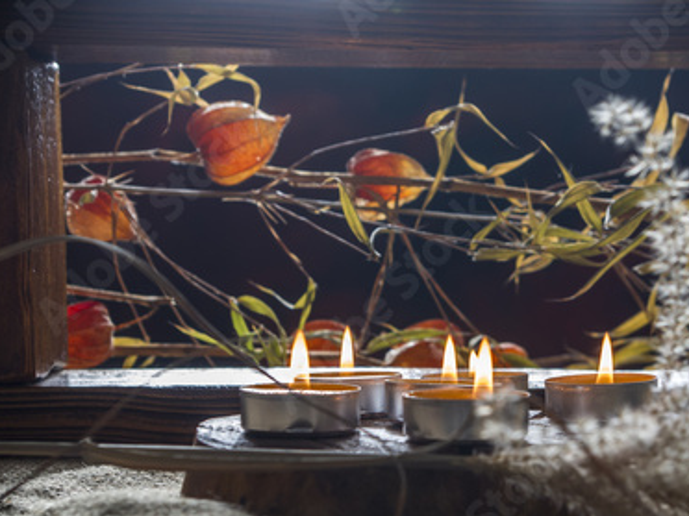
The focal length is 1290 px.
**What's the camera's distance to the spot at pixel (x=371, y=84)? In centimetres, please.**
around 71.3 centimetres

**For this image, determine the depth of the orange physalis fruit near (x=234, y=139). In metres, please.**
around 0.535 metres

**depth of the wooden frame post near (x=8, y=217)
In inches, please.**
around 19.4 inches

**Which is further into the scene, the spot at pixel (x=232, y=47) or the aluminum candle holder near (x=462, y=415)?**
the spot at pixel (x=232, y=47)

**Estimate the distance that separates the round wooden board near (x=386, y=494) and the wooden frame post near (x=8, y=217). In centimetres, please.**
around 20.0 centimetres

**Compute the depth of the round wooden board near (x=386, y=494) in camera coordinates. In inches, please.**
around 15.3 inches

